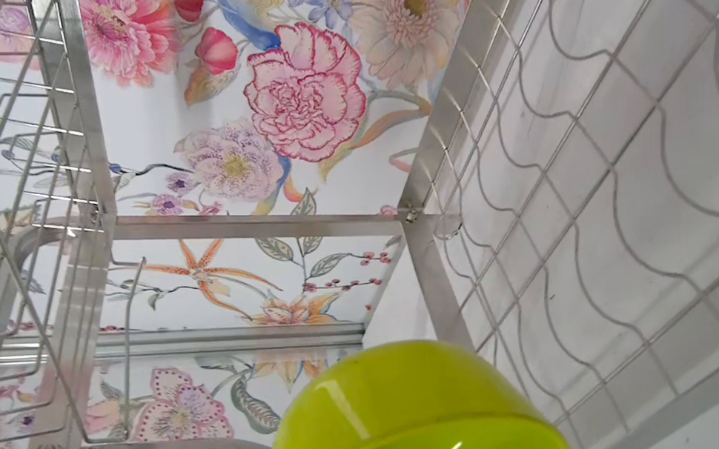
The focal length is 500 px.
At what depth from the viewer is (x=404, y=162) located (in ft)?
2.061

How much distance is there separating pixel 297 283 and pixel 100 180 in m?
0.414

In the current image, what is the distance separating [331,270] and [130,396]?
369 millimetres

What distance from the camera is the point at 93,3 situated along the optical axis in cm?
43.5

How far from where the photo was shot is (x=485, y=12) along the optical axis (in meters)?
0.389

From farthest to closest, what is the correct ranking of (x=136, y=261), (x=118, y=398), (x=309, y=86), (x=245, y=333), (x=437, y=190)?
1. (x=245, y=333)
2. (x=118, y=398)
3. (x=136, y=261)
4. (x=309, y=86)
5. (x=437, y=190)

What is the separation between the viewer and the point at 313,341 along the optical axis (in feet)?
2.842

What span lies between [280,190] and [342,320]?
318 mm

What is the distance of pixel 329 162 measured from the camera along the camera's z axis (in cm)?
61.4

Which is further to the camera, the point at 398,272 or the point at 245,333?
the point at 245,333

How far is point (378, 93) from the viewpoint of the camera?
552mm

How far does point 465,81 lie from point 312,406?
0.318 meters

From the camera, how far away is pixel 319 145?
0.591 meters

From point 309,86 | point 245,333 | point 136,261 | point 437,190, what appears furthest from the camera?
point 245,333

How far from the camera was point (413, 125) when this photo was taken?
0.589 meters

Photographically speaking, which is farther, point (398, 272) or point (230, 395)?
point (230, 395)

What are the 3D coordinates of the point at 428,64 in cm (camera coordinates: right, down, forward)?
(7.0, -15.3, 53.5)

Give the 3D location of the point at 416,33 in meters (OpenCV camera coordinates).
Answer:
(0.054, -0.173, 0.508)

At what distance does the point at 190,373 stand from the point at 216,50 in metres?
0.517

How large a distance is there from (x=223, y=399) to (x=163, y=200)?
1.133ft

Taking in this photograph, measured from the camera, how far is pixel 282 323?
849 millimetres

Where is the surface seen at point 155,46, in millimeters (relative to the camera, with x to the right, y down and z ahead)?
(-192, -154, 473)
